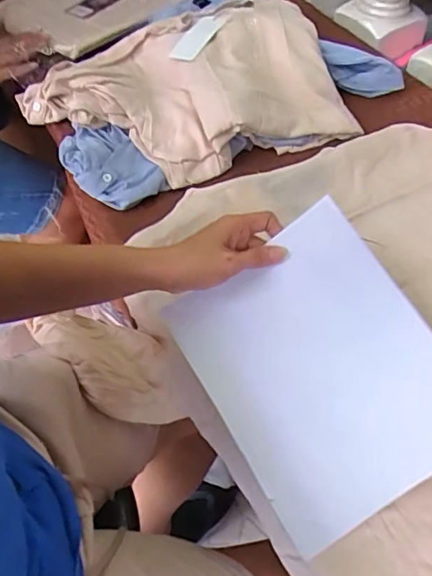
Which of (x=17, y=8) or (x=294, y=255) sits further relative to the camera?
(x=17, y=8)

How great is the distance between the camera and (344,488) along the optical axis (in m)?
0.455

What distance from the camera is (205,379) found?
49.5 centimetres

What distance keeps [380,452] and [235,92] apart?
1.592ft

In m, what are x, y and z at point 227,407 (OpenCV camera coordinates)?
(0.011, 0.108, 0.486)

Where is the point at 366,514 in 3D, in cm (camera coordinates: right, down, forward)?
(12.6, 19.0, 44.8)

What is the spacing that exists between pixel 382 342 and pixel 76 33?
0.717 meters

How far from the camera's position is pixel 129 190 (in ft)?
2.190

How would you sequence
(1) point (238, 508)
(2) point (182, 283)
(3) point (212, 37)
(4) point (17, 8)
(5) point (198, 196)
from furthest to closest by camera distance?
(1) point (238, 508)
(4) point (17, 8)
(3) point (212, 37)
(5) point (198, 196)
(2) point (182, 283)

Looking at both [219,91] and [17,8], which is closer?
[219,91]

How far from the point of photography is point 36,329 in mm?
648

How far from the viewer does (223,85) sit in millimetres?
706

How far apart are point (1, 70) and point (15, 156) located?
0.640 ft

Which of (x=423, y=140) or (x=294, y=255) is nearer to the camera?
(x=294, y=255)

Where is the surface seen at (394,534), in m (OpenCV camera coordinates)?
(0.151, 0.208, 0.452)

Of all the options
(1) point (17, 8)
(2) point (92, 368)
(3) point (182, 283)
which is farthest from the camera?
(1) point (17, 8)

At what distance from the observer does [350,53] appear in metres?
0.768

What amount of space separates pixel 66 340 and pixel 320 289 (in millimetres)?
310

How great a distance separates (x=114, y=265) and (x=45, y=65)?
483mm

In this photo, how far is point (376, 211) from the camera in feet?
2.170

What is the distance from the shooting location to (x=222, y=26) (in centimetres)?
77.5

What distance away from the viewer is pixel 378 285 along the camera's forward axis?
1.566 feet

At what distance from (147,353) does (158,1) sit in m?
0.664
